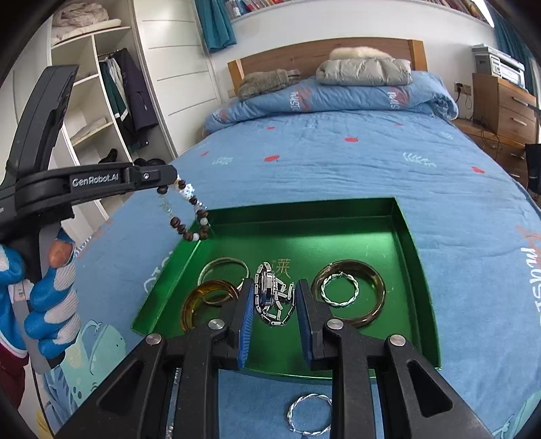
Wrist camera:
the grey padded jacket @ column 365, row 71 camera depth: 77 centimeters
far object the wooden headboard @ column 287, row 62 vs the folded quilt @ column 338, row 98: The wooden headboard
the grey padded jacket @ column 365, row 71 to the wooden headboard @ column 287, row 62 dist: 73 centimeters
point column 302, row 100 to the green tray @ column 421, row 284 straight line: 112 centimeters
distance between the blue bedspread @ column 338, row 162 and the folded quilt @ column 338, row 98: 73 centimeters
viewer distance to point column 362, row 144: 52 centimeters
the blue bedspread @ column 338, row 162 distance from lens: 45 centimeters
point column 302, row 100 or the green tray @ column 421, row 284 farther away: Point column 302, row 100
